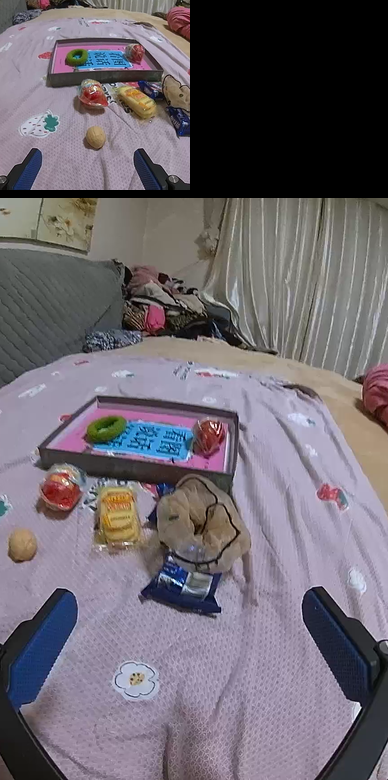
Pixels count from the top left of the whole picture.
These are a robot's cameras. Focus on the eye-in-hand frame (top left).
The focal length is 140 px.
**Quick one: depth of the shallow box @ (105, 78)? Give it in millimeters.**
339mm.

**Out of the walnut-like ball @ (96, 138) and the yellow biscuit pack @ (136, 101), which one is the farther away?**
The yellow biscuit pack.

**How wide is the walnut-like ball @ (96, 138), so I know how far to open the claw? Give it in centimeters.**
3.2cm.

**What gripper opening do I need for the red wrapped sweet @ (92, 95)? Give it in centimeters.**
4.6cm.

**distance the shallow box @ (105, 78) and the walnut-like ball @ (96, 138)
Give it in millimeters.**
180mm.

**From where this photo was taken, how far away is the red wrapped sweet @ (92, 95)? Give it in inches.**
10.0in.

